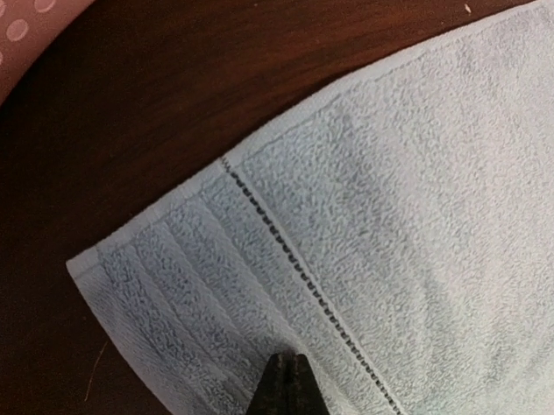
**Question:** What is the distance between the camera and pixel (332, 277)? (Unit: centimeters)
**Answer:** Roughly 9.5 centimetres.

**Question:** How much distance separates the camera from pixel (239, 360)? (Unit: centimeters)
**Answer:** That's 9.3 centimetres.

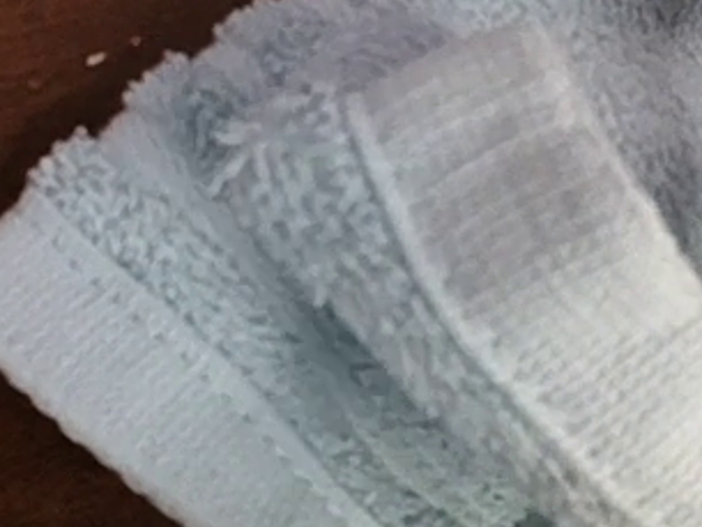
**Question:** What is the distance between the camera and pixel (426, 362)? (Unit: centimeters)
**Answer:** Roughly 6.0 centimetres.

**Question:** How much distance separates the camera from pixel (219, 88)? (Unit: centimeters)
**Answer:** That's 8.5 centimetres.

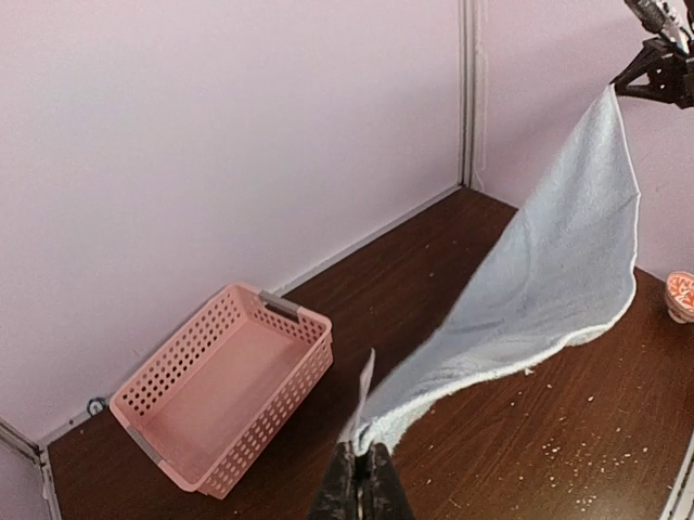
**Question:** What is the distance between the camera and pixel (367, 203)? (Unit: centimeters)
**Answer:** Roughly 76.0 centimetres.

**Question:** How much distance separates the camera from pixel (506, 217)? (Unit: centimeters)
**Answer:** That's 78.9 centimetres.

